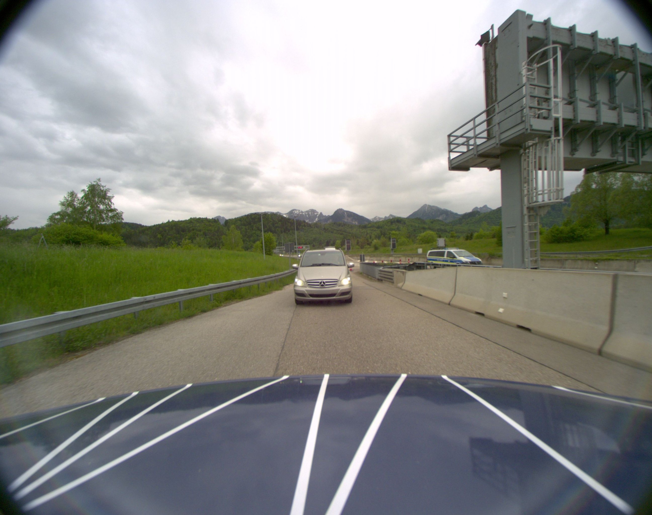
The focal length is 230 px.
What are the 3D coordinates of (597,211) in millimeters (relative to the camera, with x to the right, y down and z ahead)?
(42260, -7646, 35866)

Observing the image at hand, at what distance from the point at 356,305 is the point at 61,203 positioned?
43.7 m

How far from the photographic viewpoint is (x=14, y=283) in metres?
6.08

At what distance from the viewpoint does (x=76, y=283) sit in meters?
6.89

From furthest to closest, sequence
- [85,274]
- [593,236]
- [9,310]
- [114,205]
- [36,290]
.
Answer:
[593,236] > [114,205] > [85,274] > [36,290] > [9,310]

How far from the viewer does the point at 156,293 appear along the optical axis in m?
7.89

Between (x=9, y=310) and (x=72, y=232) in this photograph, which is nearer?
(x=9, y=310)

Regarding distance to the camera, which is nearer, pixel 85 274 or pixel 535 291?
pixel 535 291

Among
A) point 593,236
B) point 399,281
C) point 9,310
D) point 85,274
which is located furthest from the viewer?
point 593,236

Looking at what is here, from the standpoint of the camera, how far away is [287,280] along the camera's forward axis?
14.3m

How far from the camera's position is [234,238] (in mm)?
62725

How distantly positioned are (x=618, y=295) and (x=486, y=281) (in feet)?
7.77

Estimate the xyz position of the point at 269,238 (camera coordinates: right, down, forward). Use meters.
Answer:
(-13.78, -5.11, 54.65)

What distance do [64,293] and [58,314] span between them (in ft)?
3.62

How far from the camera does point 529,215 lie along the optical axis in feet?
24.1

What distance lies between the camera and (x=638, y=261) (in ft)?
46.9

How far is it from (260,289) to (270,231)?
155 ft

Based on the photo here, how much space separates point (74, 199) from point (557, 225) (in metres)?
74.6

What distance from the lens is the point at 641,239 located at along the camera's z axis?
30824 millimetres

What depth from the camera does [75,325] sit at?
388 centimetres

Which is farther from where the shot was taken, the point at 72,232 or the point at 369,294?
the point at 72,232

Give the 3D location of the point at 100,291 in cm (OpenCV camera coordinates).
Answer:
(-707, 99, 714)

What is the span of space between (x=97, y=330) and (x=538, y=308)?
8151 mm
